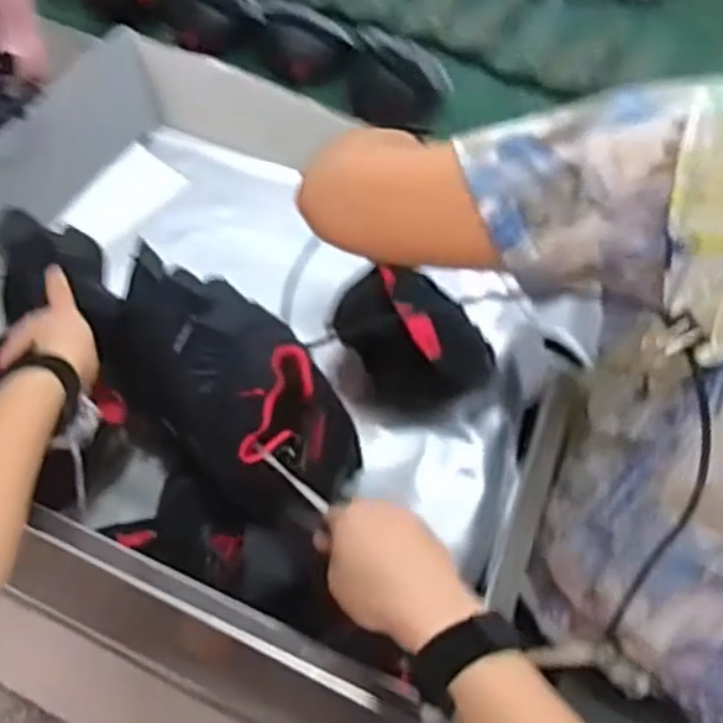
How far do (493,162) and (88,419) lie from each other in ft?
1.11

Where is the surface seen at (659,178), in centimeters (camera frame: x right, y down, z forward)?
(16.7, -10.9, 53.5)

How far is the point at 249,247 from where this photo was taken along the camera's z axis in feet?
3.27

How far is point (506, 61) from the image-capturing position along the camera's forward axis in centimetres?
136.1

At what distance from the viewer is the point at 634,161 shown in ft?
1.75

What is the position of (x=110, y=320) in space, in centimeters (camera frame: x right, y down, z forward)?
(-23.9, -3.8, 70.2)

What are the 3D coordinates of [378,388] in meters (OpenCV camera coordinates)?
(0.006, 0.031, 0.874)

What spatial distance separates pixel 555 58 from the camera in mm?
1381

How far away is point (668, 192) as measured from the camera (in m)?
0.54

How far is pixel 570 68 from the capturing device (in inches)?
54.05

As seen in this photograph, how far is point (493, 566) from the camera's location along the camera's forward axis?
0.59 metres

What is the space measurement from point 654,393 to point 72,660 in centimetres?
112.2

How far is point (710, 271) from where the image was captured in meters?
0.52

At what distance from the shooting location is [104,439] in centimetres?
70.9
